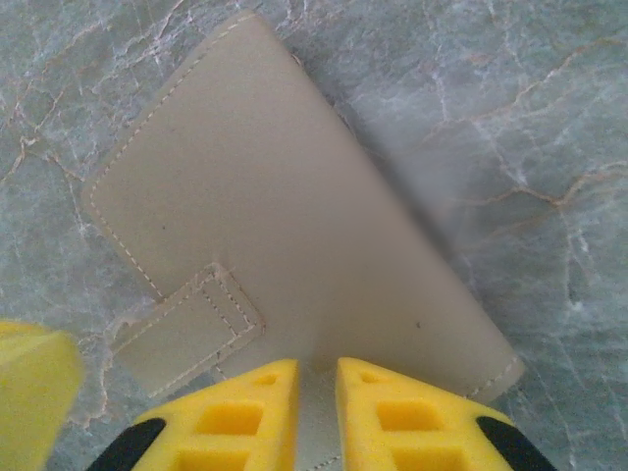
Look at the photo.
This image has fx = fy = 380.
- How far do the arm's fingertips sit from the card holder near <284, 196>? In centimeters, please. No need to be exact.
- 4 centimetres
